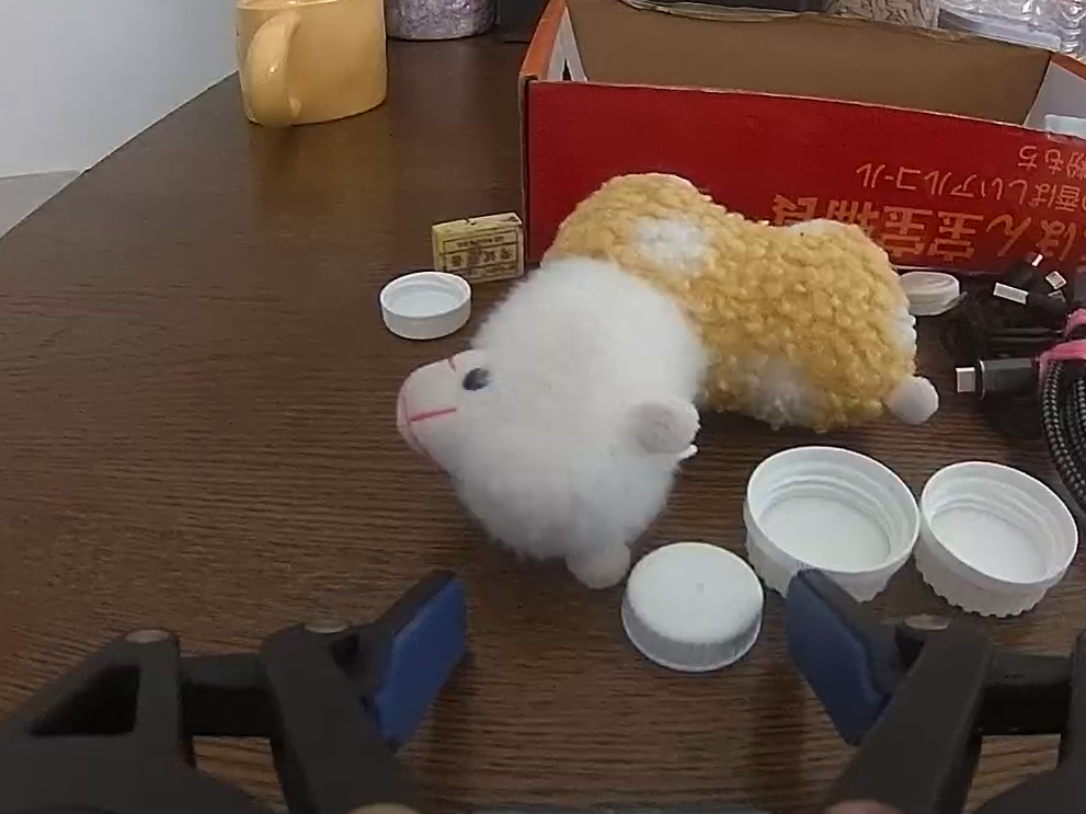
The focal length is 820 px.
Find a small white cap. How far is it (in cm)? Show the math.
Pixel: (692, 606)
Opposite edges: (621, 608), (763, 608)
Size in the image = 763 − 621 = 142 px
Physical size ≈ 2.9 cm
Distance from the camera = focal length × physical size ÷ size in the image = 820 × 2.9 ÷ 142 = 16.7 cm
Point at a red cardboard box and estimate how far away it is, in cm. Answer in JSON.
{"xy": [850, 147], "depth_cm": 27.1}
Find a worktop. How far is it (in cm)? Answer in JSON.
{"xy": [116, 399], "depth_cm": 22.7}
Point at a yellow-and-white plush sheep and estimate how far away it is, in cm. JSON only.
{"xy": [675, 355], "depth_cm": 18.4}
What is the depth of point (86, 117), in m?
0.789
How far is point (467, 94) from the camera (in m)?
0.512
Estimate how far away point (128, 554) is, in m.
0.176
